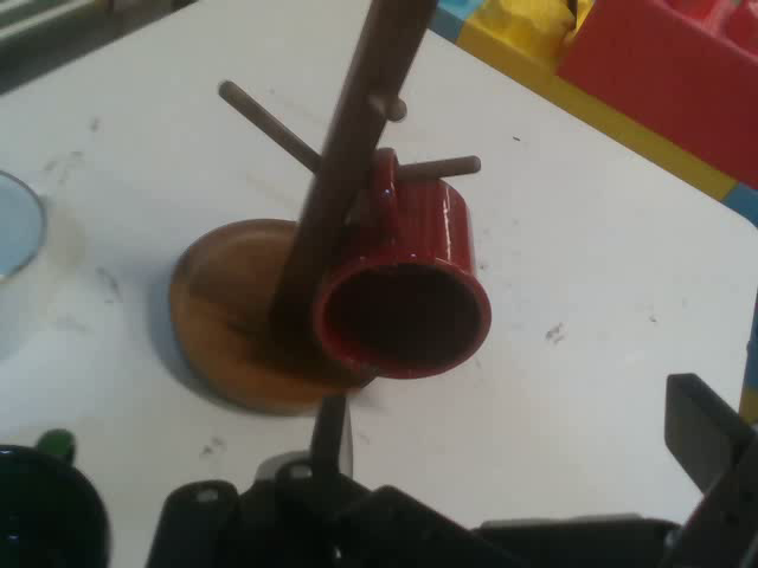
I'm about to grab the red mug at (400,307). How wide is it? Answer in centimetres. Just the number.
8.6
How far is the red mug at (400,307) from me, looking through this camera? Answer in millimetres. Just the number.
464
